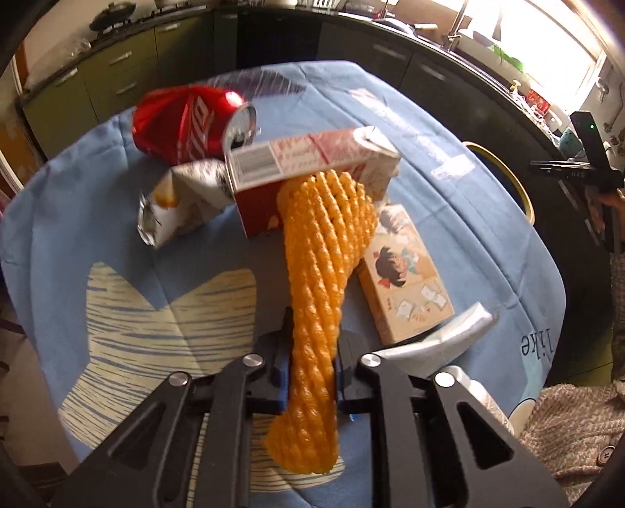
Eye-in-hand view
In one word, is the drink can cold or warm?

Unknown

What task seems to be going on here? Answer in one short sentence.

A gripper is picking up or moving an item from a cluttered table.

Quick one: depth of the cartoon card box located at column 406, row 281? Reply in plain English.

The cartoon card box located at column 406, row 281 sits about 15.5 cm away.

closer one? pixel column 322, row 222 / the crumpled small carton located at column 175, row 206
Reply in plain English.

Looks like pixel column 322, row 222.

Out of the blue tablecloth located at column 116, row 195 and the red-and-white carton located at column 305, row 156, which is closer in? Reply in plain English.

That's the red-and-white carton.

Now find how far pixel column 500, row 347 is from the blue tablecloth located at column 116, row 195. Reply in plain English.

~38.1 cm

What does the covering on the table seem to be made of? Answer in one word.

Fabric

